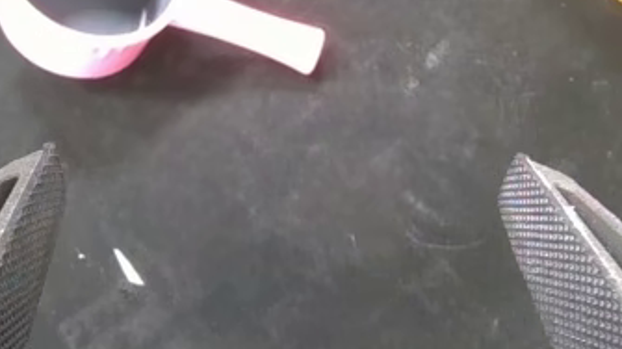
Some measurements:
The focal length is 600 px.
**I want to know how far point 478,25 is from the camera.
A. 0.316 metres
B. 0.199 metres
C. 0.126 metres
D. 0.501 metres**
A.

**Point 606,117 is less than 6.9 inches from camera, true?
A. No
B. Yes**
A.

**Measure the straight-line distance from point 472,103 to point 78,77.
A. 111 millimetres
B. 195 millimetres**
B.

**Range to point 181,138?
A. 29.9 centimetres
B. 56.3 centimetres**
A.

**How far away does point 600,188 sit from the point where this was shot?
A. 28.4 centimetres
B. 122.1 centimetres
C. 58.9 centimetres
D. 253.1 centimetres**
A.

